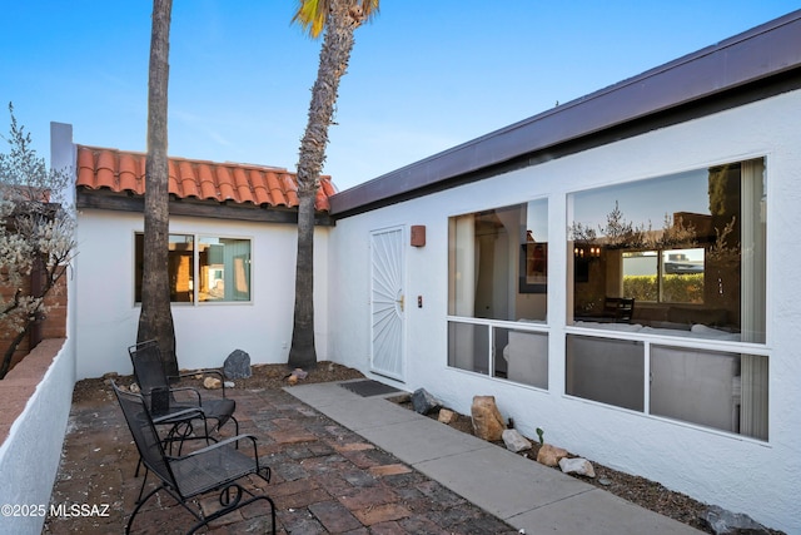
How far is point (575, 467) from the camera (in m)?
3.96
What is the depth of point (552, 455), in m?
4.25
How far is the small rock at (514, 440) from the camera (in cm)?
457.8
